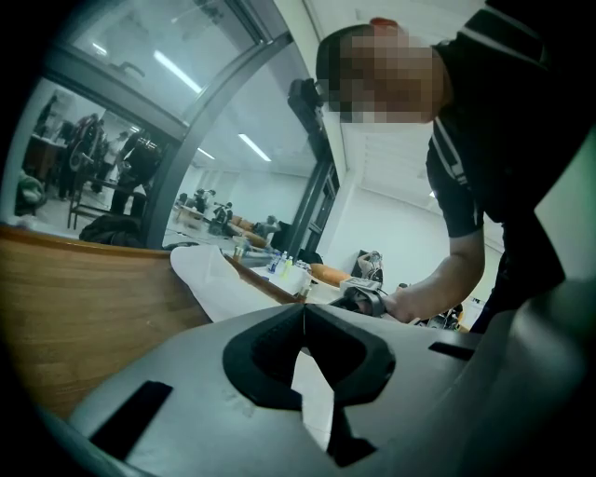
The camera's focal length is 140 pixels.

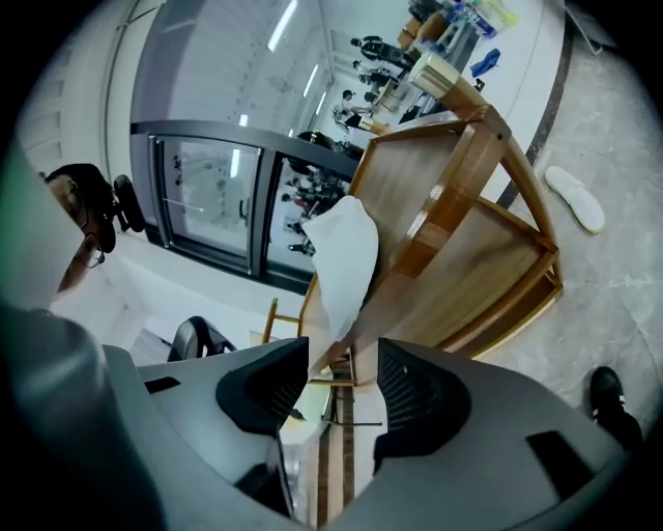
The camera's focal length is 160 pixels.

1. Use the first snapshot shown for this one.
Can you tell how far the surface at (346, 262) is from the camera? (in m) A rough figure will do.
3.4 m
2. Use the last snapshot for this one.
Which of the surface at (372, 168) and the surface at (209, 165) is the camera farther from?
the surface at (209, 165)
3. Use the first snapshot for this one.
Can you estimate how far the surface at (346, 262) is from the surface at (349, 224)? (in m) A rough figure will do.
1.0 m
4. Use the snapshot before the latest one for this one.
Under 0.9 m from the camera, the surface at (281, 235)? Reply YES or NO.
NO
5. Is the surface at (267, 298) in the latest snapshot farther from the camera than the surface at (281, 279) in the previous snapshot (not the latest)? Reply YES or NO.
NO
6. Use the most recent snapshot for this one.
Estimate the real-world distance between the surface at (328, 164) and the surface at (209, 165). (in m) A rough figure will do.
0.7 m
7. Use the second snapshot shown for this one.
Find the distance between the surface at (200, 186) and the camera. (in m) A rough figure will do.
0.7 m
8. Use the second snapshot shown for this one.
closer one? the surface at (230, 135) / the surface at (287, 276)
the surface at (230, 135)
